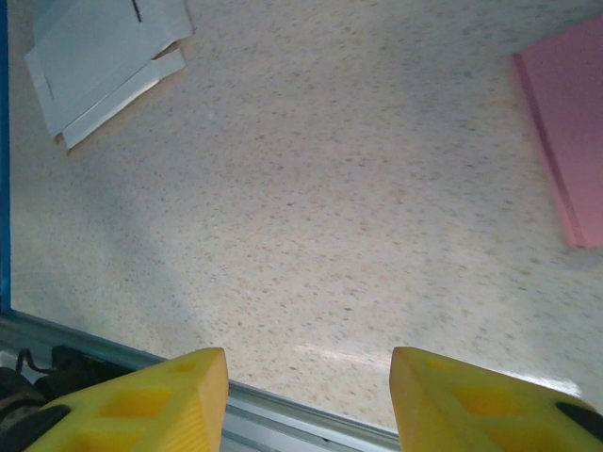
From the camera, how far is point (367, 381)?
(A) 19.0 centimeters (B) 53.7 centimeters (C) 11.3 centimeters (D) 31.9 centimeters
D

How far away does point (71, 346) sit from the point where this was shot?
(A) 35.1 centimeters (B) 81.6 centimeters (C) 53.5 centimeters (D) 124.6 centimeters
C

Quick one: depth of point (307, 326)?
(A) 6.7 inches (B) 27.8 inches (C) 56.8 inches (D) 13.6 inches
D

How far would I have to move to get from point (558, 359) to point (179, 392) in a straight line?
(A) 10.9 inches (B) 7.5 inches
A

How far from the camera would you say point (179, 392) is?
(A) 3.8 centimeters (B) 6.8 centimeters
B

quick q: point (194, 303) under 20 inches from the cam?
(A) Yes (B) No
A

